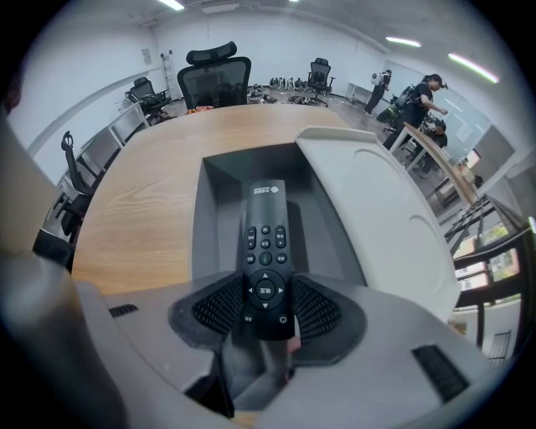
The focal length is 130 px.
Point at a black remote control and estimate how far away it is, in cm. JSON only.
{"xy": [266, 266], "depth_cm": 9.9}
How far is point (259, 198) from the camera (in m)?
0.12
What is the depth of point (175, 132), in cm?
27.6
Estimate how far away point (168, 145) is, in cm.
24.5
